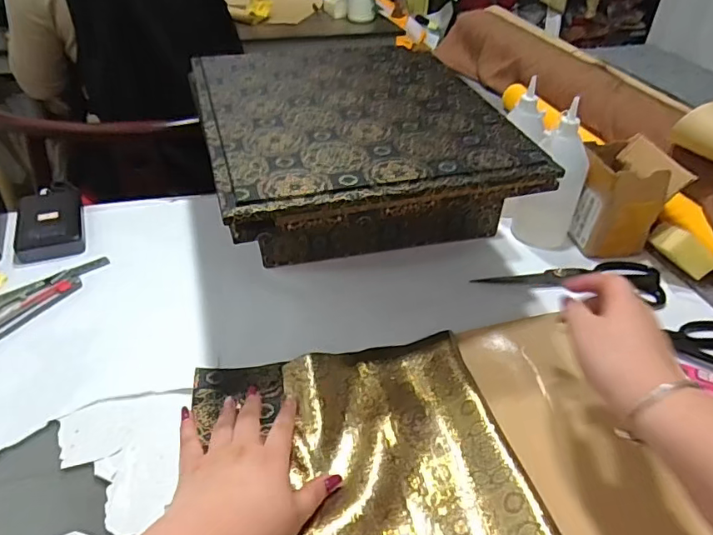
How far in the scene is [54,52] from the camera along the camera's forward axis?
1.028 m

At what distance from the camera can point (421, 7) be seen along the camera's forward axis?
6.852 ft

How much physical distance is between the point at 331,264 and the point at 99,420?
12.71 inches

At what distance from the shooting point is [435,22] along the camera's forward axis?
1.993 metres

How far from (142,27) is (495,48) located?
29.21 inches

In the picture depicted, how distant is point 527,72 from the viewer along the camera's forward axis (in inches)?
42.43

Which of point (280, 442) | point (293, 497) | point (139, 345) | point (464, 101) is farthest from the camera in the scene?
point (464, 101)

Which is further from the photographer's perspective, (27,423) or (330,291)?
(330,291)

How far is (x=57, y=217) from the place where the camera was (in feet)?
2.300

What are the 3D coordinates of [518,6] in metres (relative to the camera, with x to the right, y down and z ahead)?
(0.643, -1.037, 2.084)

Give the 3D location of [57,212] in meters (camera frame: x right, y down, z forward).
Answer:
(-0.406, -0.074, 0.706)

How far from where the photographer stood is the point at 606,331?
1.366 ft

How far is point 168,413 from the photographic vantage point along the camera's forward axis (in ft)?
1.618

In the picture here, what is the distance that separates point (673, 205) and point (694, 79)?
2.481 ft

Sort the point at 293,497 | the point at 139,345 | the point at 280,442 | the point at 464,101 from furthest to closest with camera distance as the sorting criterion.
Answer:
1. the point at 464,101
2. the point at 139,345
3. the point at 280,442
4. the point at 293,497

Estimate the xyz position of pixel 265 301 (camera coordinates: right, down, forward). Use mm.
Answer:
(-109, 40, 623)

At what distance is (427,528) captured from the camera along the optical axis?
42.5 centimetres

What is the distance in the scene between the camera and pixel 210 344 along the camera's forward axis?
564mm

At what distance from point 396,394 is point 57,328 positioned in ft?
1.237

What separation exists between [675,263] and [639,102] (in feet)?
1.094

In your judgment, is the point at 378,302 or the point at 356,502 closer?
the point at 356,502

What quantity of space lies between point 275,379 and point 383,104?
33.1 cm

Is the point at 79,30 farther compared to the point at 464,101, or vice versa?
the point at 79,30
